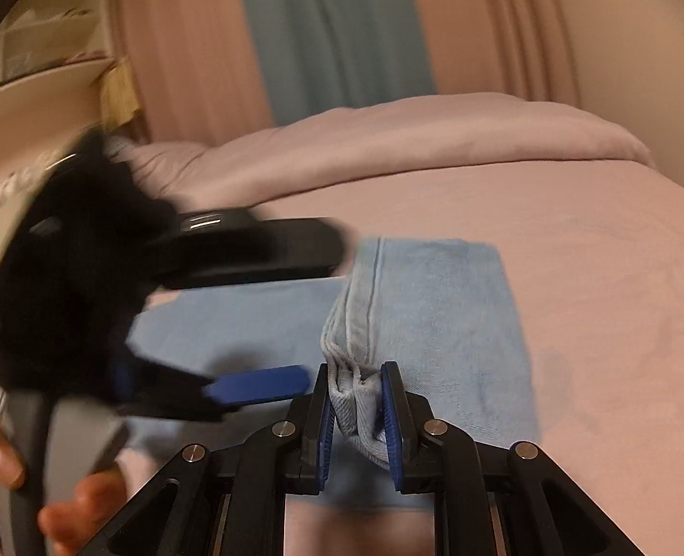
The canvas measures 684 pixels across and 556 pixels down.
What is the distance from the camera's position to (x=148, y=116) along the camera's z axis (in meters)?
1.04

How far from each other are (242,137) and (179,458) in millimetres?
1245

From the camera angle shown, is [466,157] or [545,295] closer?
[545,295]

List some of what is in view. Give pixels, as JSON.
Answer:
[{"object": "wide pink-sheeted bed", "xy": [604, 262]}]

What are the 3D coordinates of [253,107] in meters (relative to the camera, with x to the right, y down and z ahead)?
(-0.353, -0.672, 1.009)

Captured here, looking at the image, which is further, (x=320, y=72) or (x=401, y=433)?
(x=320, y=72)

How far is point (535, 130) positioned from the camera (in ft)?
1.27

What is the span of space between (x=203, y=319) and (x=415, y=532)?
242mm

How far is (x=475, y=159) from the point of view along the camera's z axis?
43.2 centimetres

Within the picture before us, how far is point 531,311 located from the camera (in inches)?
7.47

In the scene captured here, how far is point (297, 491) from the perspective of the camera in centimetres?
6.5

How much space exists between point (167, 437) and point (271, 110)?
3.756 ft

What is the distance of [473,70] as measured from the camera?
0.85 metres

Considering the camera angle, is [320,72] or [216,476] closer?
[216,476]

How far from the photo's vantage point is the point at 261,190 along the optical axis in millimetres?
553

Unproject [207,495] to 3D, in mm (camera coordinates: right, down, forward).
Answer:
(-36, 55, 56)

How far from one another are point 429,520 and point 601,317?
183 millimetres

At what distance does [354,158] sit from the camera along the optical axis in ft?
1.62
